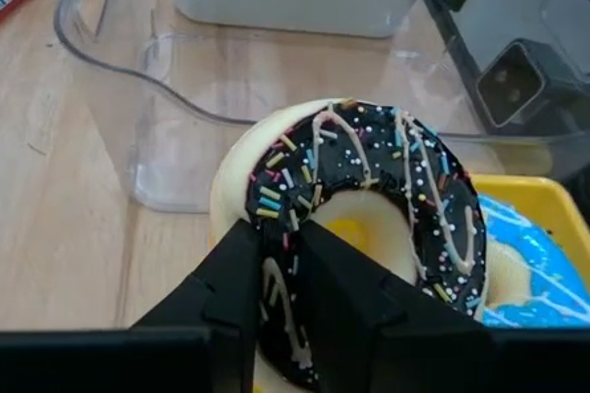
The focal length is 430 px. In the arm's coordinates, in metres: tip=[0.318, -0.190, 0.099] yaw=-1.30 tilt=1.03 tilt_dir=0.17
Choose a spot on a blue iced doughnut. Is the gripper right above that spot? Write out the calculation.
Blue iced doughnut: pixel (557, 306)
Spot straight below the gripper: (272, 233)
Offset right in the picture ≈ 0.116 m
Offset up in the picture ≈ 0.001 m
Picture right, in the arm's axes = (cos(yaw), sin(yaw)) = (cos(-1.30), sin(-1.30)) = (0.267, -0.964)
Picture up, in the arm's axes = (-sin(yaw), cos(yaw)) = (0.964, 0.267)
Move = offset right × picture right + offset up × picture up = 0.116 × (0.267, -0.964) + 0.001 × (0.964, 0.267) = (0.032, -0.112) m
Goal = tip + move = (0.318, -0.190) + (0.032, -0.112) = (0.350, -0.302) m
Length of the move = √(0.032² + (-0.112)²) = 0.116 m
Lined up (within 0.02 m)? 0.116 ≥ 0.02, so no
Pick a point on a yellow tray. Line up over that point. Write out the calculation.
Yellow tray: pixel (540, 198)
Spot straight below the gripper: (272, 233)
Offset right in the picture ≈ 0.140 m
Offset up in the picture ≈ 0.053 m
Picture right, in the arm's axes = (cos(yaw), sin(yaw)) = (cos(-1.30), sin(-1.30)) = (0.267, -0.964)
Picture up, in the arm's axes = (-sin(yaw), cos(yaw)) = (0.964, 0.267)
Move = offset right × picture right + offset up × picture up = 0.140 × (0.267, -0.964) + 0.053 × (0.964, 0.267) = (0.088, -0.121) m
Goal = tip + move = (0.318, -0.190) + (0.088, -0.121) = (0.406, -0.311) m
Length of the move = √(0.088² + (-0.121)²) = 0.150 m
Lined up before the move (within 0.02 m)? 0.150 ≥ 0.02, so no
